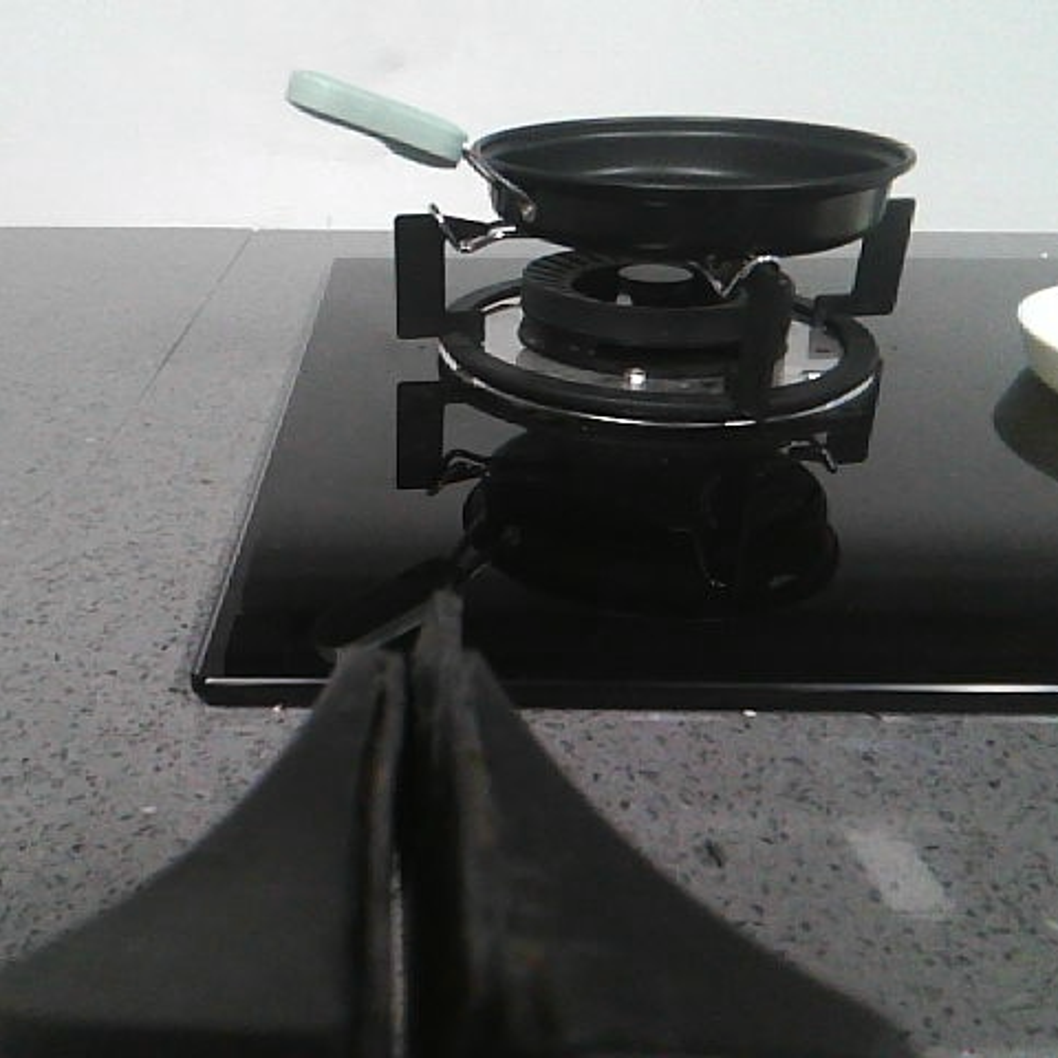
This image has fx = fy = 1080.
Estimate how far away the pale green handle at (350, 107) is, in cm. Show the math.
Actual span ~ 6.3 cm
Edge pixels: (288, 83), (462, 152)
Apparent span = sqrt((462 - 288)**2 + (152 - 83)**2) = 187 px
Distance = focal length * actual span / apparent span = 1080 * 6.3 / 187 = 36.4 cm
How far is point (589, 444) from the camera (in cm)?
38.0
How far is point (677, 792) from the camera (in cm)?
22.4
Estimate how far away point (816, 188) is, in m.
0.354
